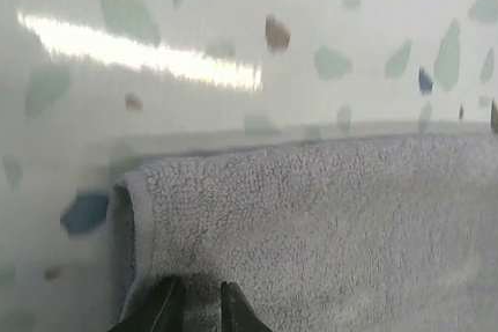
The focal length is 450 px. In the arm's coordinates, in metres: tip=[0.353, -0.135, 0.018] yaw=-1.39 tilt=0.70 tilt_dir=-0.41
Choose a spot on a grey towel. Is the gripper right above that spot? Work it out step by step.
Grey towel: at (393, 255)
Spot straight below the gripper: (196, 286)
Offset right in the picture ≈ 0.091 m
Offset up in the picture ≈ -0.003 m
Picture right, in the arm's axes = (cos(yaw), sin(yaw)) = (cos(-1.39), sin(-1.39)) = (0.180, -0.984)
Picture up, in the arm's axes = (-sin(yaw), cos(yaw)) = (0.984, 0.180)
Move = offset right × picture right + offset up × picture up = 0.091 × (0.180, -0.984) + (-0.003) × (0.984, 0.180) = (0.013, -0.090) m
Target = tip + move = (0.353, -0.135) + (0.013, -0.090) = (0.366, -0.225) m
Length of the move = √(0.013² + (-0.090)²) = 0.091 m
Lined up (within 0.02 m)? 0.091 ≥ 0.02, so no
